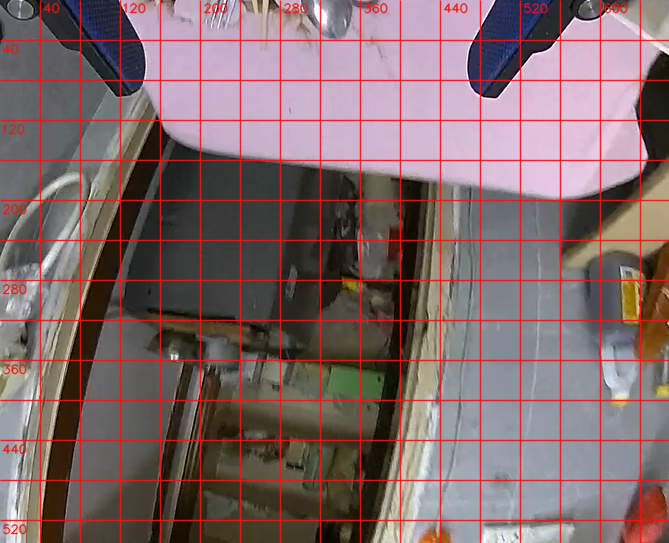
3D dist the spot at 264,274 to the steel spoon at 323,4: 850 mm
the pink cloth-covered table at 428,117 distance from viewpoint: 341 mm
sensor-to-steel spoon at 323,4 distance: 240 mm
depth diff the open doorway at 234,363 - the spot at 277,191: 220 mm
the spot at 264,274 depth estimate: 1047 mm
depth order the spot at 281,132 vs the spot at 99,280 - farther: the spot at 99,280
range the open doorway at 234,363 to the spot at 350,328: 715 mm
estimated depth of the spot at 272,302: 1022 mm
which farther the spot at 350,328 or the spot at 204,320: the spot at 350,328
